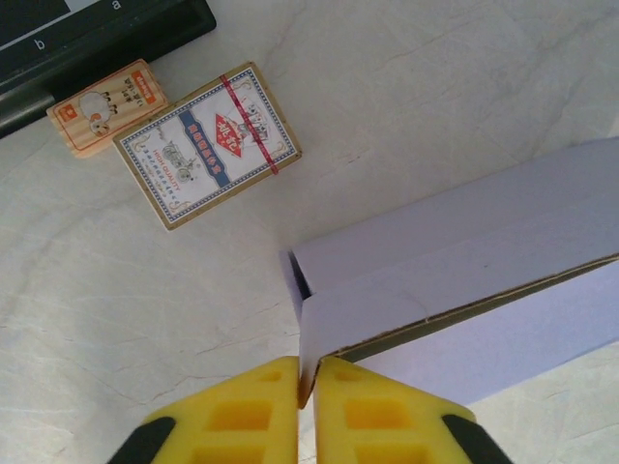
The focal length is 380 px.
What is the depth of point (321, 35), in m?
0.222
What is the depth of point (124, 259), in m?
0.230
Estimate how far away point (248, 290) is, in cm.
23.8
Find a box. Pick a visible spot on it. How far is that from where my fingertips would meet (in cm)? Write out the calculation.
Where the fingertips would meet: at (307, 376), depth: about 9.3 cm
Box: at (194, 155), depth: about 20.7 cm
Ahead = object depth - fingertip depth = 20.7 - 9.3 = 11.4 cm
Right of the fingertips: about -6.0 cm
Down from the fingertips: about -7.8 cm
Total distance = sqrt(ahead^2 + right^2 + down^2) = sqrt(11.4^2 + (-6.0)^2 + (-7.8)^2) = 15.1 cm
